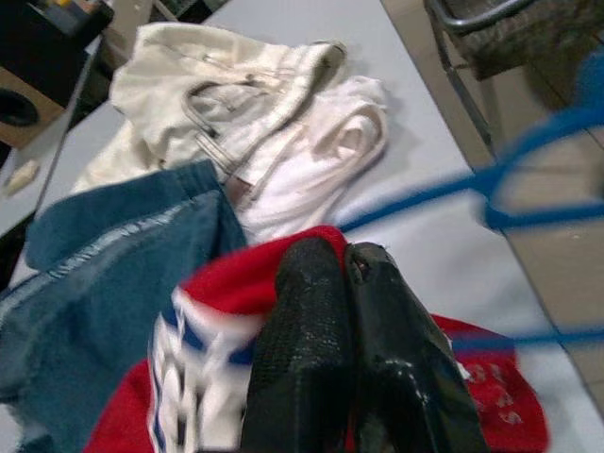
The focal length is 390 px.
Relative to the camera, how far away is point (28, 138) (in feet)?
3.262

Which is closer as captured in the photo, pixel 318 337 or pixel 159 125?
pixel 318 337

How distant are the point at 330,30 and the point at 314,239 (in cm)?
44.8

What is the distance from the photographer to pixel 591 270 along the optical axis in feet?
2.674

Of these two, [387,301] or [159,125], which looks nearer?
[387,301]

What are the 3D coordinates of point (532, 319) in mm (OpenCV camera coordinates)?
(130, 50, 216)

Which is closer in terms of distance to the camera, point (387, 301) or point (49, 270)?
point (387, 301)

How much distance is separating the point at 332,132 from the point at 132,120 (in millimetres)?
231

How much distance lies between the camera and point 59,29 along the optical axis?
1019 mm

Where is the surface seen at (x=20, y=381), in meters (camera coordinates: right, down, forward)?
(-0.268, 0.141, 0.358)

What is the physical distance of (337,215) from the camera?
0.325 metres

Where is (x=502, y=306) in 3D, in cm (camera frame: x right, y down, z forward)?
(11.9, 4.5, 22.8)

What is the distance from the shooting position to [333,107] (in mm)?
327

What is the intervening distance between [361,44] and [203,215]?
0.258 m

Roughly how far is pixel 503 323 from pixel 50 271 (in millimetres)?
378

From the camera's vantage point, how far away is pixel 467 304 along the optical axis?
0.239 metres

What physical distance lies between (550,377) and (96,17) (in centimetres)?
133.0

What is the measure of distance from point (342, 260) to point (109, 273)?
13.09 inches

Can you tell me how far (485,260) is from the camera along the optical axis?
0.245 meters

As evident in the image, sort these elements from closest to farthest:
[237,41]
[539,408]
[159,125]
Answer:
[539,408]
[159,125]
[237,41]

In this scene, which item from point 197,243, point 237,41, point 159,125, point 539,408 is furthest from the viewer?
point 237,41

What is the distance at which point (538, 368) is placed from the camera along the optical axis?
8.03 inches

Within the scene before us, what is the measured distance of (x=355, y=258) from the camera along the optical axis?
0.082 metres
